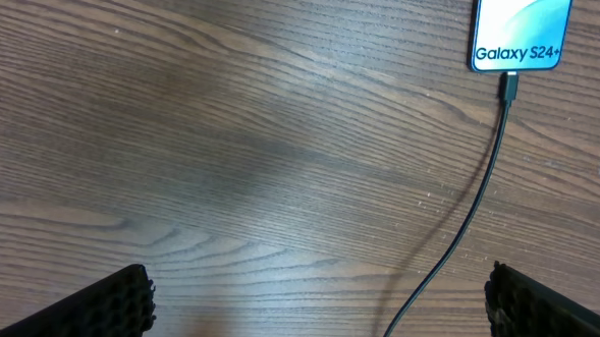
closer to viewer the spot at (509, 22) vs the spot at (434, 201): spot at (509, 22)
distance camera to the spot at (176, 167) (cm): 26.2
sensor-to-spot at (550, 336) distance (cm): 6.9
